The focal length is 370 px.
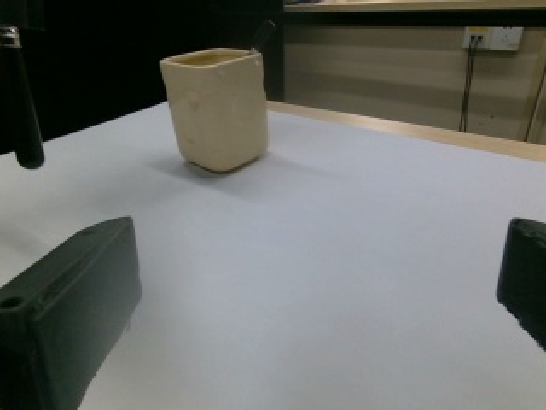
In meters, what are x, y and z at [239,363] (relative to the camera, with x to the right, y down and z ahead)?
(-0.017, 0.083, 0.195)

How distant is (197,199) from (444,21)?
930 millimetres

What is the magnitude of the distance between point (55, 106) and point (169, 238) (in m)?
0.692

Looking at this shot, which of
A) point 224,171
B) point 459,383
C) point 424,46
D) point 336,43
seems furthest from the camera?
point 336,43

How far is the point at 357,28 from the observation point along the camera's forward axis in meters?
1.460

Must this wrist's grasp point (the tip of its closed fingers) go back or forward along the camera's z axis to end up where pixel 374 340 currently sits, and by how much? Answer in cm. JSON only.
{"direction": "forward", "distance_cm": 8.6}

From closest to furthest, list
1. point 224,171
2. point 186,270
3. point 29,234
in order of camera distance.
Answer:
point 186,270, point 29,234, point 224,171

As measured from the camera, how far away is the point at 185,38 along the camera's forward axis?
1014 millimetres

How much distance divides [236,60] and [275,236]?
0.170 metres

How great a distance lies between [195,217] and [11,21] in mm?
177

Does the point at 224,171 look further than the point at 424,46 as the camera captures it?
No

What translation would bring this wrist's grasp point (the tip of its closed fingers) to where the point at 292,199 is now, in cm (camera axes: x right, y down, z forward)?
(0.5, -1.2, 22.1)

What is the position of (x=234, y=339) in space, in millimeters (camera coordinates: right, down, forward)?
(-21, 75, 209)

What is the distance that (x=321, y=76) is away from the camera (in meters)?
1.657

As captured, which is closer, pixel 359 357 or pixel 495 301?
pixel 359 357

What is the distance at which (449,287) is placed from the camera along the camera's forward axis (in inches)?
8.87

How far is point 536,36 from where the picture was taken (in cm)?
114.8

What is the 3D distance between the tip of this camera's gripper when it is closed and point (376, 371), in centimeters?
11.2

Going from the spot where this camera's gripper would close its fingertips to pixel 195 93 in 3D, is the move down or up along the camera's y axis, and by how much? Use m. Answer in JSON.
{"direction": "up", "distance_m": 0.109}

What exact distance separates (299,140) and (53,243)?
27.5 centimetres

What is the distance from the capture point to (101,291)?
7.4 centimetres

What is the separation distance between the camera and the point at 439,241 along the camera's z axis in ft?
0.867

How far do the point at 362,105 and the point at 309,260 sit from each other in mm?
1469

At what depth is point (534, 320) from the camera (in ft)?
0.259

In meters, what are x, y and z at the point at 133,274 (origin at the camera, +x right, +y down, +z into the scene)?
(-0.033, 0.016, 0.088)

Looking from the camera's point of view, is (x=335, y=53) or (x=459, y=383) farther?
(x=335, y=53)

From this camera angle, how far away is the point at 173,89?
0.363 m
